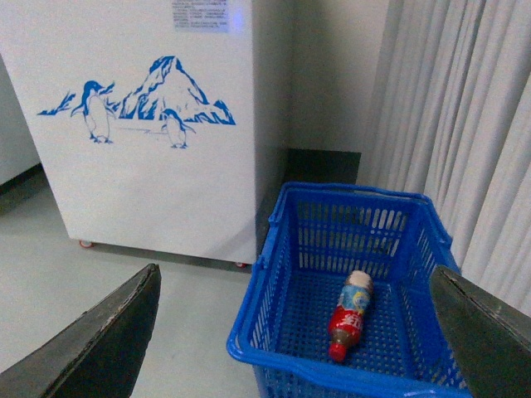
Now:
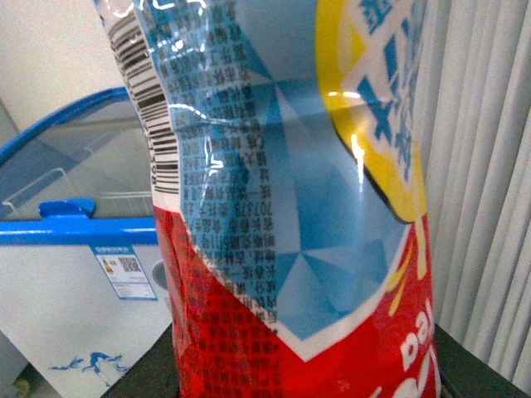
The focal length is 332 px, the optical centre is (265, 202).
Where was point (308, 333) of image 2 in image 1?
out of view
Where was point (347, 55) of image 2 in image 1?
out of view
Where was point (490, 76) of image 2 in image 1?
out of view
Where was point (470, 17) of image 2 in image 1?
out of view
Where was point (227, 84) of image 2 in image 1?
out of view
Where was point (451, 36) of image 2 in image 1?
out of view
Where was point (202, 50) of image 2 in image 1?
out of view
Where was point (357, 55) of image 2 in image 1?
out of view
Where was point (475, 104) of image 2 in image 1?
out of view
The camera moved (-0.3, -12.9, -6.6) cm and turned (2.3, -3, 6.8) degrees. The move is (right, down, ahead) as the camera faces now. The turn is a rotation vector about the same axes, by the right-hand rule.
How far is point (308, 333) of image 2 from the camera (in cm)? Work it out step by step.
In image 1: out of view, so can't triangulate
Estimated depth ≈ 5.8 cm
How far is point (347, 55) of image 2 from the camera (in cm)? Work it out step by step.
In image 1: out of view, so can't triangulate
Estimated depth ≈ 5.8 cm
